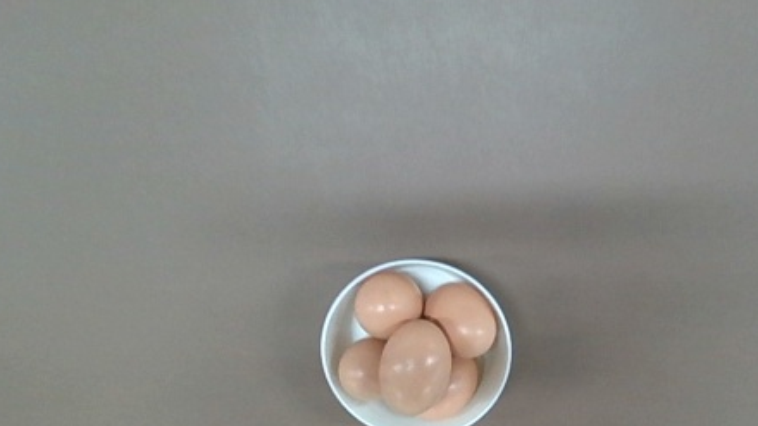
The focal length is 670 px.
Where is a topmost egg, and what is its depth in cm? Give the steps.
Location: (390, 299)
Edge pixels: (359, 320), (415, 283)
Apparent size = √((415 − 359)² + (320 − 283)²) = 67 px
Actual size ≈ 4.2 cm
Depth = focal length × actual size ÷ apparent size = 670 × 4.2 ÷ 67 = 42.0 cm
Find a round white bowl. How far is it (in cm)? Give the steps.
Location: (343, 330)
Edge pixels: (321, 349), (510, 349)
Apparent size = 510 − 321 = 189 px
Actual size ≈ 12.0 cm
Depth = focal length × actual size ÷ apparent size = 670 × 12.0 ÷ 189 = 42.5 cm
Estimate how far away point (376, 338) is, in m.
0.427
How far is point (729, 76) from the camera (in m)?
0.411
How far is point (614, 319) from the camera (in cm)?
45.6
